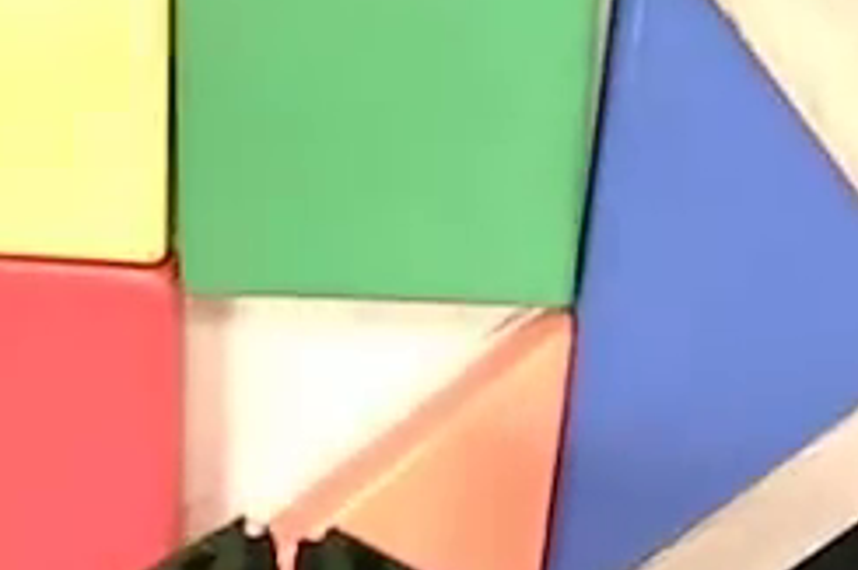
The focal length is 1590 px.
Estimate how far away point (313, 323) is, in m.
0.150
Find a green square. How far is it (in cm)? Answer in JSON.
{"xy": [383, 43], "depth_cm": 13.5}
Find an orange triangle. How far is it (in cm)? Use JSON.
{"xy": [453, 494], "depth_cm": 15.1}
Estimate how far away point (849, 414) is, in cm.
14.7
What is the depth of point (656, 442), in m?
0.148
